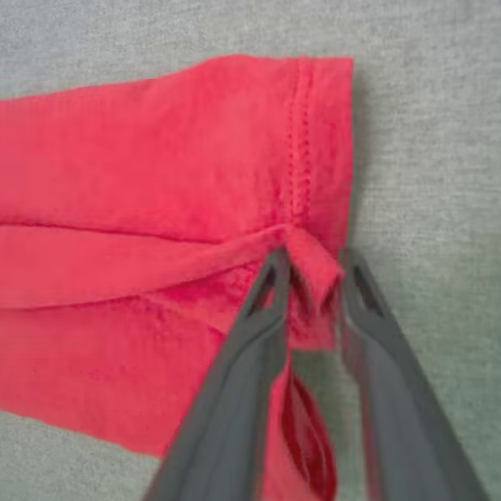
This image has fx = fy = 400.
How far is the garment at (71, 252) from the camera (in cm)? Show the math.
True size ≈ 13.5 cm
Edge pixels: (71, 90), (71, 429)
Size in the image = 429 - 90 = 339 px
Depth = focal length × true size / size in the image = 400 × 13.5 / 339 = 15.9 cm
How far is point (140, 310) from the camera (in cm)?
14.1
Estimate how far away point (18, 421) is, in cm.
17.2
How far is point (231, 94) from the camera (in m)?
0.12
